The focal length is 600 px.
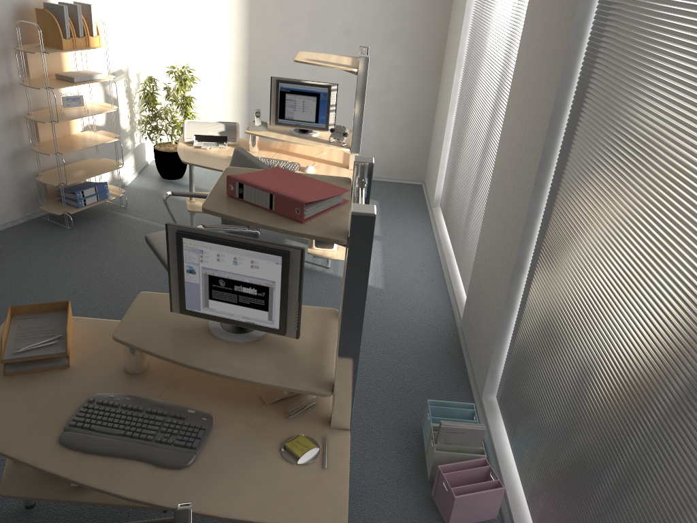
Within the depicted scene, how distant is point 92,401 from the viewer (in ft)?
6.95

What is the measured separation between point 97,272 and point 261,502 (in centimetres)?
303

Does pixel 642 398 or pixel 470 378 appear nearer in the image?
pixel 642 398

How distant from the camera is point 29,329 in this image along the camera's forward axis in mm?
2371

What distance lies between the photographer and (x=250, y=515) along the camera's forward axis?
1792 millimetres

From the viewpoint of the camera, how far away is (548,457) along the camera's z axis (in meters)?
2.53

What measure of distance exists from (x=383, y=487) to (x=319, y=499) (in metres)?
1.08

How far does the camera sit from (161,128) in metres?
5.82

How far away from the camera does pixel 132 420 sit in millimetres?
2052

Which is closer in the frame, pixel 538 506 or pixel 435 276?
pixel 538 506

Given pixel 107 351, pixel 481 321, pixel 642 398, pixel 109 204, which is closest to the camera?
pixel 642 398

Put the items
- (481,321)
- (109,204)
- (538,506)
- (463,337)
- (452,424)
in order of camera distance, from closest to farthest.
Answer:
(538,506), (452,424), (481,321), (463,337), (109,204)

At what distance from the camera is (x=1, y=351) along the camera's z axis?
2.22 meters

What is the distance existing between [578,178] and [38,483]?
2.48 metres

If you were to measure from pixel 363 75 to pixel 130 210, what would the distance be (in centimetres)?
246

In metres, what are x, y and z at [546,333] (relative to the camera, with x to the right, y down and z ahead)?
(0.88, 0.32, 2.69)

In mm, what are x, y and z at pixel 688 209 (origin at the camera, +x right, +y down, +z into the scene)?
(944, -145, 1675)

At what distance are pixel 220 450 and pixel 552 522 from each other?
138 centimetres

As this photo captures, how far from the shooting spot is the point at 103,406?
6.92ft

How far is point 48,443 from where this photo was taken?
6.44ft

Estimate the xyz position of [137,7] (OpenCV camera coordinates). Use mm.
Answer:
(-2019, -2429, 5784)

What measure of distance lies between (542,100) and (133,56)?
4368 millimetres

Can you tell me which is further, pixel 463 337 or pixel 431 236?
pixel 431 236
